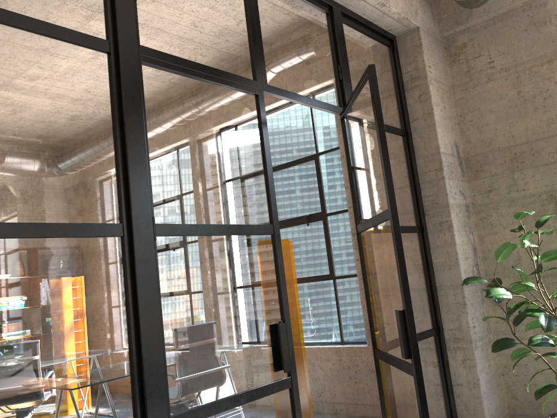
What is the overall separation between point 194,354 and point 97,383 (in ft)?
1.45

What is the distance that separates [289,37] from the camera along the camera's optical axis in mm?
3142

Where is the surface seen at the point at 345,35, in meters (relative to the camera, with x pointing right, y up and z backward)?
(0.47, 1.21, -3.66)

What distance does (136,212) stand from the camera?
2067mm

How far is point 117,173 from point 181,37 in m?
0.79

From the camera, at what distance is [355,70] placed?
369cm

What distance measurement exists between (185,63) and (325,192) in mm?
3006

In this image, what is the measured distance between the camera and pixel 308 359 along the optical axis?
207 inches

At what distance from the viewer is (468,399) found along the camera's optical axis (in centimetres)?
377

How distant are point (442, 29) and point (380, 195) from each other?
2315 mm

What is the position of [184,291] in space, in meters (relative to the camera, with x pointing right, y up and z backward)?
(-0.39, -0.35, -2.22)

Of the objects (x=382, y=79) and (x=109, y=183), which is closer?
(x=109, y=183)

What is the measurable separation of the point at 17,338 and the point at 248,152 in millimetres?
1390

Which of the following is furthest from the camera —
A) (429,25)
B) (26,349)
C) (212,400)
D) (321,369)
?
(321,369)

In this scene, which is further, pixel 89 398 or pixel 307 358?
pixel 307 358

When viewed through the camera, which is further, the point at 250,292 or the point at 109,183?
the point at 250,292

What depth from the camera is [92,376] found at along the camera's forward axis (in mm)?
1851

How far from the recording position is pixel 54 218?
72.9 inches

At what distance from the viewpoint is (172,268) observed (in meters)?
2.19

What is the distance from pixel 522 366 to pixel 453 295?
0.77 meters

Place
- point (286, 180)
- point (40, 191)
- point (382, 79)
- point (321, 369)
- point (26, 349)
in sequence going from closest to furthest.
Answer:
point (26, 349) < point (40, 191) < point (382, 79) < point (321, 369) < point (286, 180)

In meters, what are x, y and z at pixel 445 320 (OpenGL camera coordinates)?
(1.23, -0.83, -3.89)

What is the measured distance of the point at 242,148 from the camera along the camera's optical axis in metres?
2.65
